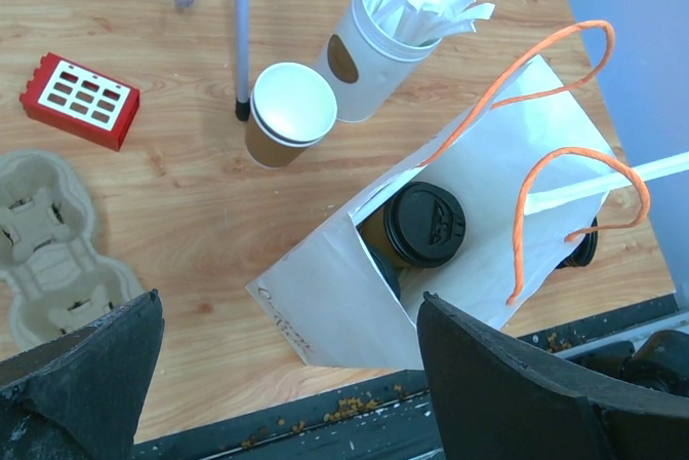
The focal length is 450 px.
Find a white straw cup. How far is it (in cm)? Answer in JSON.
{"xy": [366, 62], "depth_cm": 48.2}
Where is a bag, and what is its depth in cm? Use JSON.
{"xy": [475, 163], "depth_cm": 41.5}
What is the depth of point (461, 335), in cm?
11.1
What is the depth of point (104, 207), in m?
0.463
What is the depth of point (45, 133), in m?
0.462
